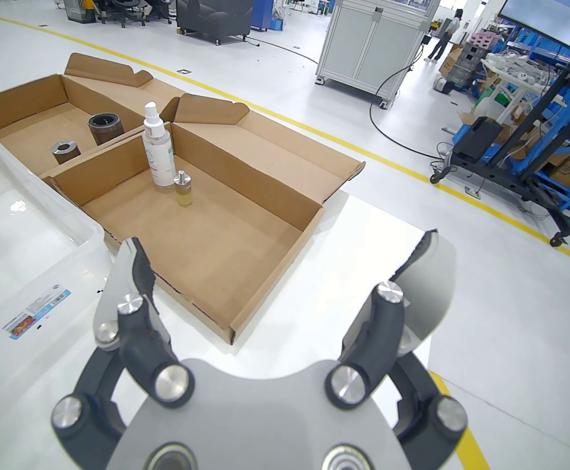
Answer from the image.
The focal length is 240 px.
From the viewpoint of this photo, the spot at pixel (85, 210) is 0.34 m away.
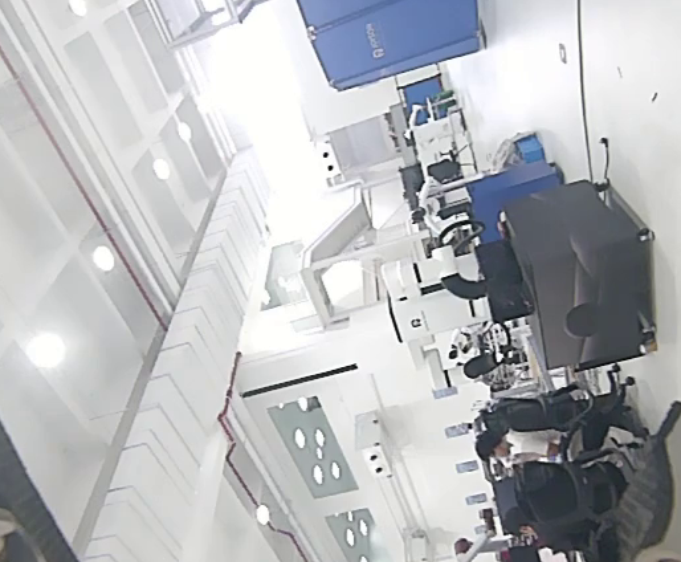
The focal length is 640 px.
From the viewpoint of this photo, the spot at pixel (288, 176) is 8.60 m away.
